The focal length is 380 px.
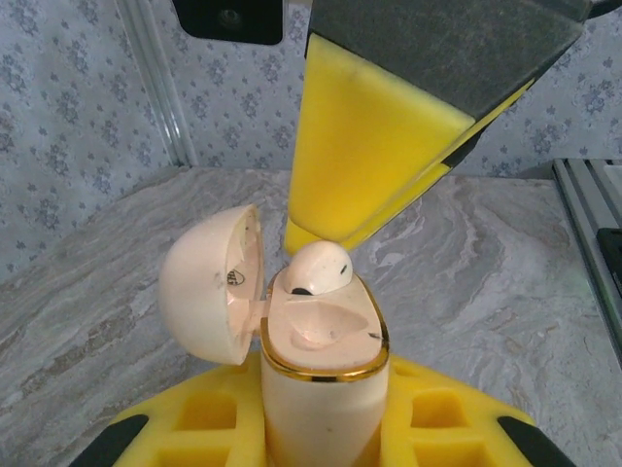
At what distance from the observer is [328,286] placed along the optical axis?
80 mm

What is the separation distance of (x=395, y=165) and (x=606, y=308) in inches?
15.42

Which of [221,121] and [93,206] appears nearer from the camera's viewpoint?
[93,206]

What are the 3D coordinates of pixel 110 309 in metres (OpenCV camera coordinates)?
(-0.237, 0.087, 0.437)

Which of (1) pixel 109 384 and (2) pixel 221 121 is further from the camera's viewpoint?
(2) pixel 221 121

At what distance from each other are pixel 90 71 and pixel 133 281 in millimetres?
405

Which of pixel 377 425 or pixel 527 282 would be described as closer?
pixel 377 425

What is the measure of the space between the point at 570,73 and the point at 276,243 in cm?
49.4

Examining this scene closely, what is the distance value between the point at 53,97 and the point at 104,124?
9.6cm

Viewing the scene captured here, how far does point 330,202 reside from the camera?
0.275 ft

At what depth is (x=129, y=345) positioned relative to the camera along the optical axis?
0.387m

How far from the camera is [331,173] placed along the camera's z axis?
8.1cm

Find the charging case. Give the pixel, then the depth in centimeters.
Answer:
(321, 409), 5.6 centimeters

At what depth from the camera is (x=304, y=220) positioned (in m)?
0.089

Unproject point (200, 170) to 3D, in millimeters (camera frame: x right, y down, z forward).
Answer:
(-226, -124, 747)

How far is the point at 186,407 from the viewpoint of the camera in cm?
6.5

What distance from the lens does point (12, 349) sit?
402mm

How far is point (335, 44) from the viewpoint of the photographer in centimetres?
7.3
